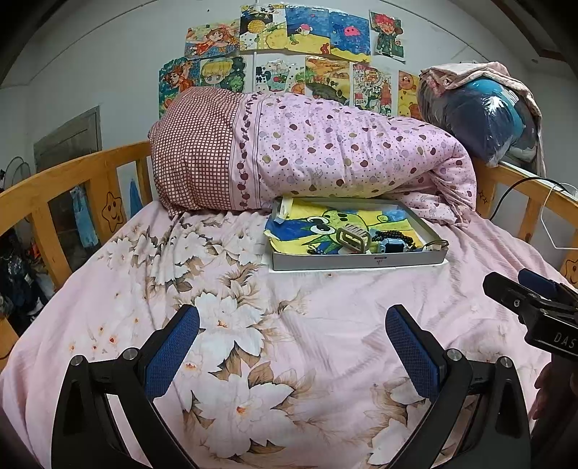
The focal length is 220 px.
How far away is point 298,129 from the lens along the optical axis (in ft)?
1.601

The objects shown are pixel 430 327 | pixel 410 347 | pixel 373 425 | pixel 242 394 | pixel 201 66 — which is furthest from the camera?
pixel 201 66

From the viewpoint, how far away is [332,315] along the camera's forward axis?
0.879 feet

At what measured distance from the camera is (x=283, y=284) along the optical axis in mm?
322

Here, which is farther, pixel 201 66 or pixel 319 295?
pixel 201 66

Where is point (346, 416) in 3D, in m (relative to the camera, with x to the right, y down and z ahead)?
(0.051, 0.156, 0.149)

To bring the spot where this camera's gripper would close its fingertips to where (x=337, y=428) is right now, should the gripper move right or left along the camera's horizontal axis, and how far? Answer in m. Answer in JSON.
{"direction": "right", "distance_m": 0.041}

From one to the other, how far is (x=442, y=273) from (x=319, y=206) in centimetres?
33.0

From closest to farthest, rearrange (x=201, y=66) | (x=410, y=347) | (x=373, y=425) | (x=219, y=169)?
(x=410, y=347) < (x=373, y=425) < (x=219, y=169) < (x=201, y=66)

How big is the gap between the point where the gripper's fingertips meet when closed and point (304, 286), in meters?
0.192

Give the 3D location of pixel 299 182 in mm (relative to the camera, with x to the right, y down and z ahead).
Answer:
(20, -135, 474)

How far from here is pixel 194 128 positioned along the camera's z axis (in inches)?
18.33

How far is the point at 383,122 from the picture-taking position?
0.502 metres

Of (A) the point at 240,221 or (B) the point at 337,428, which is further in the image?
(A) the point at 240,221

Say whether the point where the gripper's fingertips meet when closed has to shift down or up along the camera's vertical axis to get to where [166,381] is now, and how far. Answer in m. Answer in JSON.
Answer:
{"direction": "down", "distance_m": 0.023}

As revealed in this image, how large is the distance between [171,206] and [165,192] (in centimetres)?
4.1

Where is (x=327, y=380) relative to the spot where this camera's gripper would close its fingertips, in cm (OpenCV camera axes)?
(3.7, 9.9, 5.4)

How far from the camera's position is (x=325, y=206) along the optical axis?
55.0 cm

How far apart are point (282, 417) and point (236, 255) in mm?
283

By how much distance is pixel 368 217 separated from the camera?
20.49 inches

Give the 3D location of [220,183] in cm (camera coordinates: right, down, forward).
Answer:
(-15.7, -13.7, 47.4)

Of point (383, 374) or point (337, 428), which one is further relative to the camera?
point (383, 374)

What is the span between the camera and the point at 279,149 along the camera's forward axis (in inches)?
18.32

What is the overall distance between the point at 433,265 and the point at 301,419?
0.354 meters

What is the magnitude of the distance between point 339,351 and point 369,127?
1.686ft

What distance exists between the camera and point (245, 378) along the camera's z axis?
188 millimetres

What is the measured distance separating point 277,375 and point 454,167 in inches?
23.90
